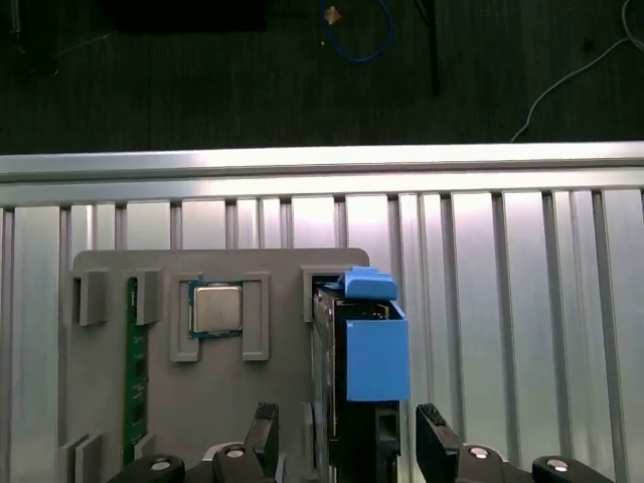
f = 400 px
Q: The green memory stick at column 133, row 372 — depth? (Unit: cm) Tell me briefly.
A: About 25.1 cm from the camera.
Q: I'm trying to figure out if the processor chip at column 215, row 307 or the disk at column 374, row 357 is closer to the camera. Which? Tell me briefly.
A: It's the disk.
Q: What distance is there between the disk at column 374, row 357 and the processor chip at column 215, row 307? (Unit: cm) Tell me briefly.
A: 16.3 cm
Q: From the camera, how far is the point at column 152, row 199? (Unit: cm) Tell me briefly.
A: Its depth is about 28.6 cm.
Q: Give me the range from the camera to the point at column 15, row 41. (Unit: cm) Tell me briefly.
A: Looks like 100.7 cm.
Q: What's the z-distance of the point at column 136, row 142 from the camera? (Unit: cm) Tell me briefly.
A: The camera is 110.6 cm from the point at column 136, row 142.
Q: Which of these two is further from the camera: the point at column 294, row 68, the point at column 438, row 252? Tell me briefly.
A: Looks like the point at column 294, row 68.
